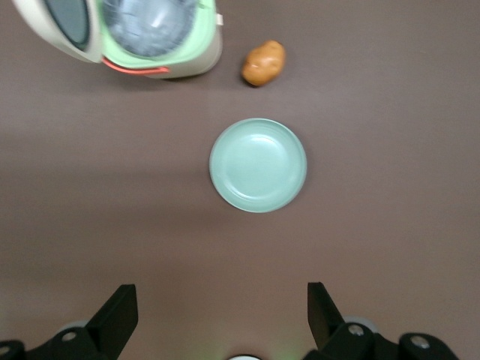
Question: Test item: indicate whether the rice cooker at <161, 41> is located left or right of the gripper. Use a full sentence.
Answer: Horizontally, the rice cooker at <161, 41> is offset from the gripper to the left.

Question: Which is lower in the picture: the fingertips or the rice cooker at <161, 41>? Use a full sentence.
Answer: In the picture, the fingertips appear lower than the rice cooker at <161, 41>.

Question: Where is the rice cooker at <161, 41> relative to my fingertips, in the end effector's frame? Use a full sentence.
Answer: In the end effector's own frame, reaching the rice cooker at <161, 41> takes a move of 11.5 cm to the left, 22.5 cm up and 30.7 cm forward.

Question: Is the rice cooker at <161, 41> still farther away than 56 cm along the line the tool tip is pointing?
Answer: no

